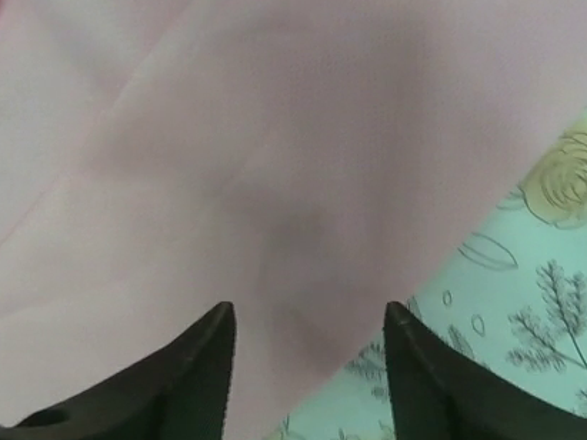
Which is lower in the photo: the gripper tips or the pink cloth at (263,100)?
The gripper tips.
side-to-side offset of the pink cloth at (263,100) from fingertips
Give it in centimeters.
Left: 1.3 centimeters.
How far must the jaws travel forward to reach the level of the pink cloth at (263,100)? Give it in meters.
0.051 meters.
